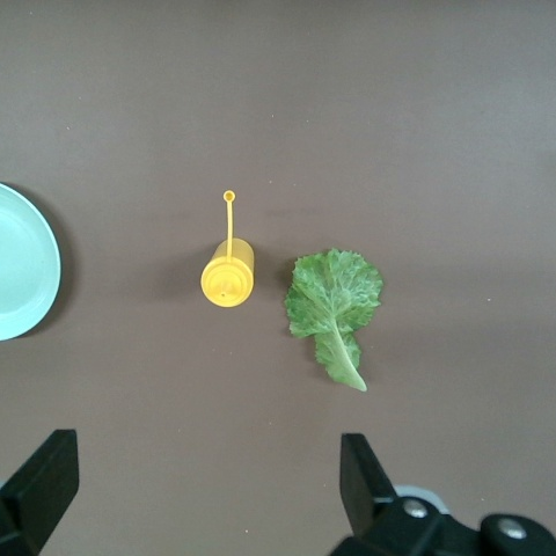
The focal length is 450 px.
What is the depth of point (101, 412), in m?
0.59
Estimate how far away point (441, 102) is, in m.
0.50
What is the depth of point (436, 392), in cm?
57.1
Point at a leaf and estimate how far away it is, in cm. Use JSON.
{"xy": [330, 301], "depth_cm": 53.2}
